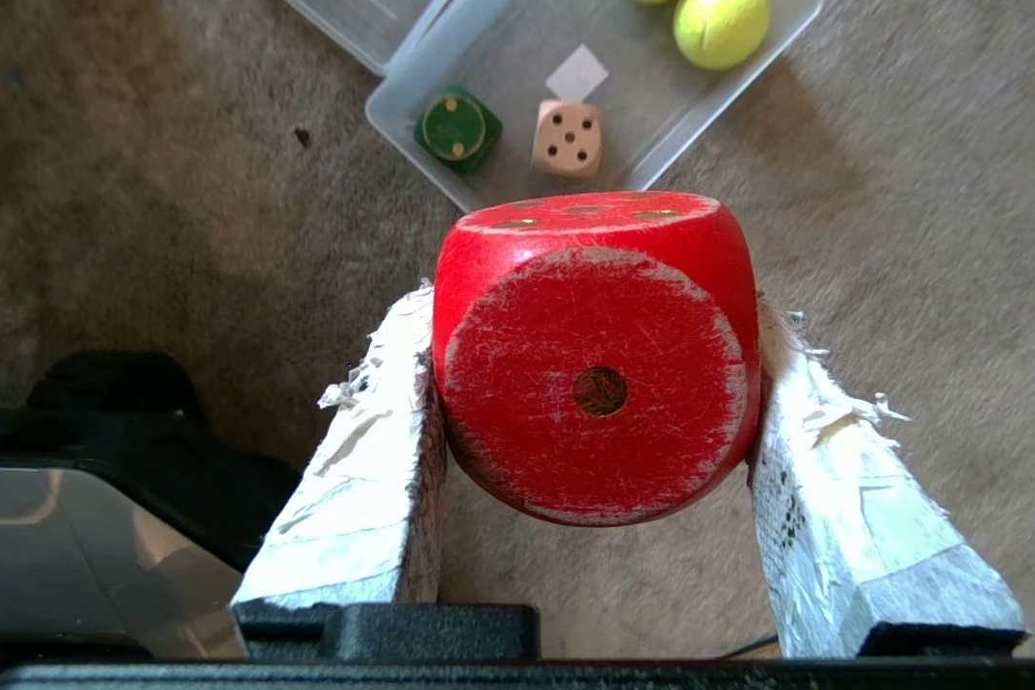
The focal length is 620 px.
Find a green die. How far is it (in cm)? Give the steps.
Position in the image: (456, 127)
Edge pixels: (428, 106), (488, 152)
Size in pixels = sqrt((488 - 428)^2 + (152 - 106)^2) = 76 px
Real size: about 5.2 cm
Distance from the camera = focal length * real size / size in pixels = 620 * 5.2 / 76 = 42.4 cm
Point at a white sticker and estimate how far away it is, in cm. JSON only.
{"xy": [580, 74], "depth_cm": 48.0}
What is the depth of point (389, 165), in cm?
49.9
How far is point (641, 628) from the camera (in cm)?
60.6
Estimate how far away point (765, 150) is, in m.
0.499
